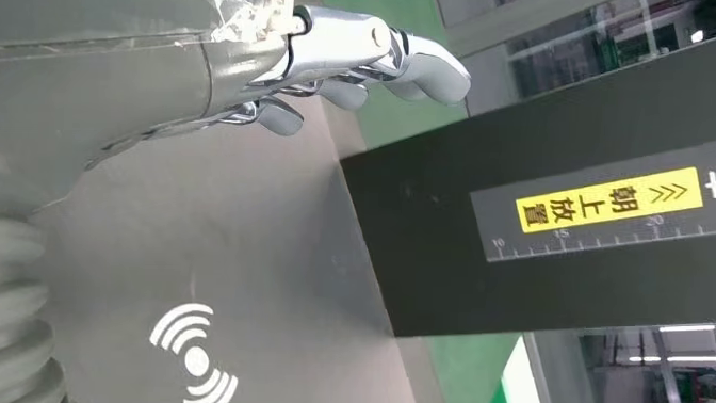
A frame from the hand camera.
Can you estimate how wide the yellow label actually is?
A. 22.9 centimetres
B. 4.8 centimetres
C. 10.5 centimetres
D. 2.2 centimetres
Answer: D. 2.2 centimetres
